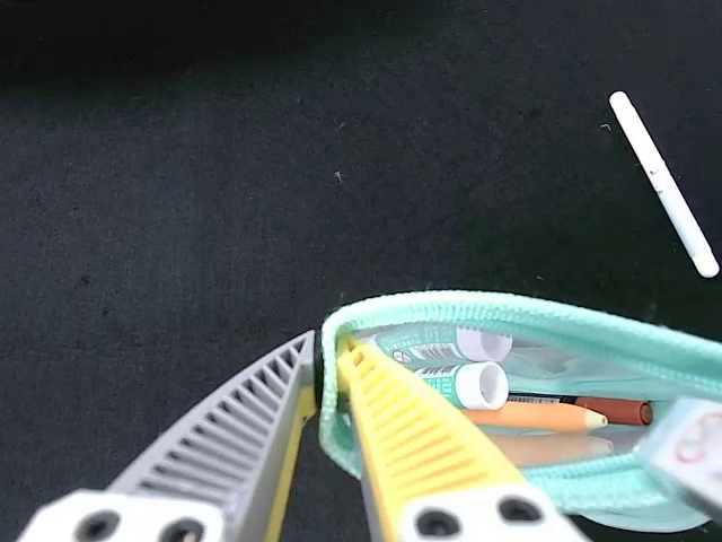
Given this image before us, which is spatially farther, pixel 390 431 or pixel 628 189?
pixel 628 189

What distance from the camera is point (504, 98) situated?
1.012 ft

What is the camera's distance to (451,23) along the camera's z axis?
31.7cm

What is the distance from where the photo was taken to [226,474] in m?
0.085

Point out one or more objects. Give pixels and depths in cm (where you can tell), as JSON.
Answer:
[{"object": "white pen", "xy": [666, 186], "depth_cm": 29.7}, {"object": "teal pouch", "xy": [508, 311]}, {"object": "glue stick", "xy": [463, 383]}, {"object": "red pen", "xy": [609, 408]}, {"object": "orange pencil", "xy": [542, 417]}]

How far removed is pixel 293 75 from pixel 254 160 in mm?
59

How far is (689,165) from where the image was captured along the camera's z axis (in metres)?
0.300

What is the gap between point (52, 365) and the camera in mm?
287

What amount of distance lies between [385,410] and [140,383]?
22.5 centimetres

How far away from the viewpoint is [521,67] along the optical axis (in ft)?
1.022

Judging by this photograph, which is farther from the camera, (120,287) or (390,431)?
(120,287)

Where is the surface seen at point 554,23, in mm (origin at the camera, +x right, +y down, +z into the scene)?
(126, -148, 316)

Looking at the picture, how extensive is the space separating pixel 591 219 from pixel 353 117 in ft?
0.494

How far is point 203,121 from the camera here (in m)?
0.310

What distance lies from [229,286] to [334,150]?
3.95 inches

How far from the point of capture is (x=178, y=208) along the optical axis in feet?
0.988

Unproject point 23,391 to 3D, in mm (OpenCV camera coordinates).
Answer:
(-180, 70, 285)
